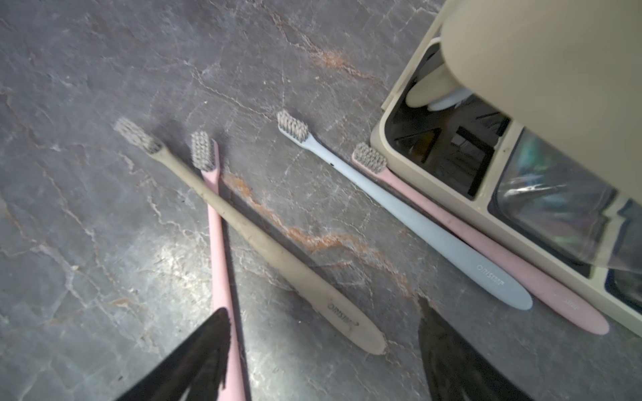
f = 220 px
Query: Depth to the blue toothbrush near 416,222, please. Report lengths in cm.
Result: It's roughly 13.6 cm from the lens.
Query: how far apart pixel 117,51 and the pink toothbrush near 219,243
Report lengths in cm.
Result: Just about 13.4 cm.
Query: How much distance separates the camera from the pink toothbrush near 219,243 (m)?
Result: 0.133 m, roughly.
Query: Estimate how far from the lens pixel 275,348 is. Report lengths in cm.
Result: I'd say 12.9 cm.
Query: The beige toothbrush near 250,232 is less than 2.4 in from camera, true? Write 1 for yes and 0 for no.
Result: 0
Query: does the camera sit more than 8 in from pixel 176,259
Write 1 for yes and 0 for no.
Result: 0
